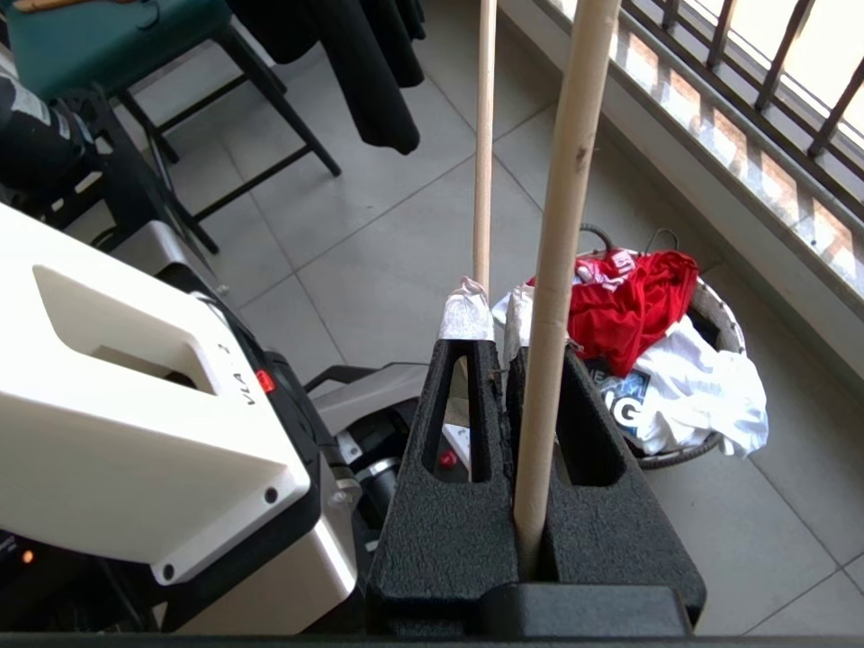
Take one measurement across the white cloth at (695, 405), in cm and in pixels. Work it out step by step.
Physical size: about 20.0 cm
Endpoints: (642, 355), (746, 454)
Apparent size = sqrt((746 - 642)^2 + (454 - 355)^2) = 144 px
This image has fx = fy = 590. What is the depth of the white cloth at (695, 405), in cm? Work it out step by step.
Distance = focal length * physical size / apparent size = 590 * 20.0 / 144 = 81.9 cm
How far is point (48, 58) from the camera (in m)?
1.078
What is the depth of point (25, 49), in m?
1.112
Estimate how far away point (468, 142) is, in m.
1.539
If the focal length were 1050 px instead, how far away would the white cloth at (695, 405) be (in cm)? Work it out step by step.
Distance = focal length * physical size / apparent size = 1050 * 20.0 / 144 = 145.8 cm
